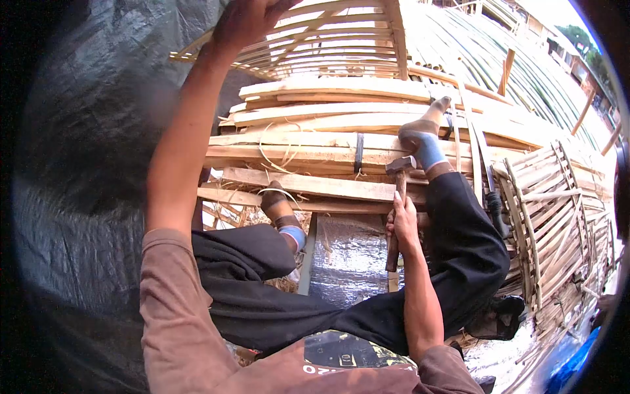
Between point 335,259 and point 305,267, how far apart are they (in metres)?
0.102

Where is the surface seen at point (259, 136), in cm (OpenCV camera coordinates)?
(-22.4, -20.4, 67.4)

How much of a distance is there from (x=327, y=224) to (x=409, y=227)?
1.038 ft

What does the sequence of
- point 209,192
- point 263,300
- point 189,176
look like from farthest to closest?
point 209,192 → point 263,300 → point 189,176

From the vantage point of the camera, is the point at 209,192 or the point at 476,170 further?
the point at 209,192

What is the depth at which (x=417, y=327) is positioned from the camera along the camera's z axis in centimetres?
29.2

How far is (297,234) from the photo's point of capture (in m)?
0.583

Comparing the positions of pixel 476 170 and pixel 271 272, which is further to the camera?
pixel 476 170

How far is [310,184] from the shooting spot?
0.607 meters

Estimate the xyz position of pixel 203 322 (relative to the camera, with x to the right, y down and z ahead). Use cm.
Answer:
(-11.9, 12.9, 14.4)

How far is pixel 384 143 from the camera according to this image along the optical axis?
58.3 centimetres

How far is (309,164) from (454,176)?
16.75 inches

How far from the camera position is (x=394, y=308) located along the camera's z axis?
42.8 cm

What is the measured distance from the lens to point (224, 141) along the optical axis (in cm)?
70.1

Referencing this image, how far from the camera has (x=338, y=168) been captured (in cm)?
62.1

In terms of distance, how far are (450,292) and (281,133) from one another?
0.675 metres

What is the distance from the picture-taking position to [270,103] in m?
0.774

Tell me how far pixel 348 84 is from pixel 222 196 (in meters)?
0.612

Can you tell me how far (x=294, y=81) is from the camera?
2.280 feet

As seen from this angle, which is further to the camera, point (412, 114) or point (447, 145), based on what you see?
point (412, 114)

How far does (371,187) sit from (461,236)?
0.969ft

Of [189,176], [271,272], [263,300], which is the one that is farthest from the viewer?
[271,272]

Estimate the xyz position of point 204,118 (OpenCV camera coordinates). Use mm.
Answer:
(-150, -96, 211)
